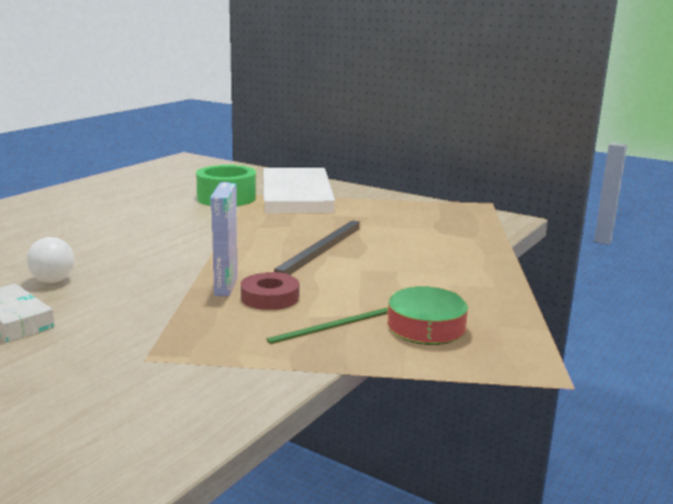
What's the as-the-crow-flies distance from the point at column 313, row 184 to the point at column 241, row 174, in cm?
~12.6 cm.

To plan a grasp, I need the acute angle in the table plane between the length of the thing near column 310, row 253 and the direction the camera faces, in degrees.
~26 deg.

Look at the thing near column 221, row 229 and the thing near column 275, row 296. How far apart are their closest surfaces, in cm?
~1.3 cm.

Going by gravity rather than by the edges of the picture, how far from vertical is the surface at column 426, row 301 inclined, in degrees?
~90 deg.

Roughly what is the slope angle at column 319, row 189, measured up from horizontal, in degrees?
~0 deg.

